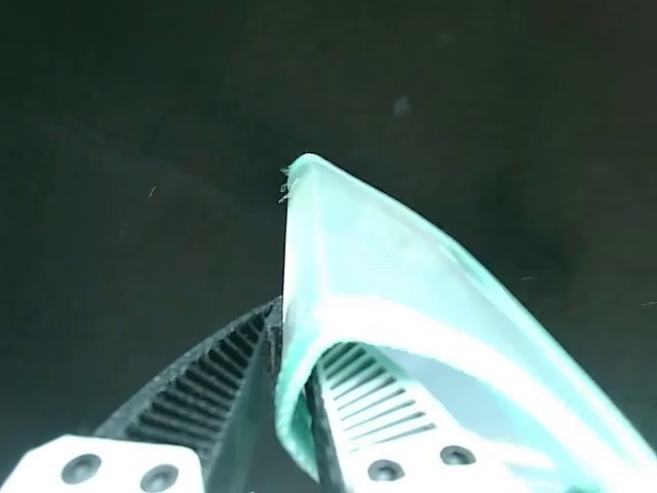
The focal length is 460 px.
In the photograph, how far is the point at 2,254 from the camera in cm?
27.1

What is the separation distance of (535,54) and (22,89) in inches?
12.73

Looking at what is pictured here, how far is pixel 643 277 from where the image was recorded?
309mm

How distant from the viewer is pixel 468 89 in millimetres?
303

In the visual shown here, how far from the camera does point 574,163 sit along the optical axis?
0.308 metres

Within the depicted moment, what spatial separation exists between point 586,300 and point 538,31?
182mm

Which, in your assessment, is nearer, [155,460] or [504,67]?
[155,460]

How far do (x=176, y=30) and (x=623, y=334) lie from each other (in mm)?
346

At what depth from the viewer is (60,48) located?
0.914 ft

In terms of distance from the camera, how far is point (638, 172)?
0.312 metres

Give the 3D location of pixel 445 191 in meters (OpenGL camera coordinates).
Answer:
(0.075, 0.032, -0.299)

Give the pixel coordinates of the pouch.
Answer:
(411,298)

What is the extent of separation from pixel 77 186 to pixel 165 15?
0.117 m

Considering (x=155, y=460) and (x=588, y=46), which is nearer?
(x=155, y=460)

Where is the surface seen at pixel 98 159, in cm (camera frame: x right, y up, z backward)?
(-13.7, 4.9, -27.7)

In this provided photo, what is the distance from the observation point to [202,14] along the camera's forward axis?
288 mm

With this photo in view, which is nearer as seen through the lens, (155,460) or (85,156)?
(155,460)

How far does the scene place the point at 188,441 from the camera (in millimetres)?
84
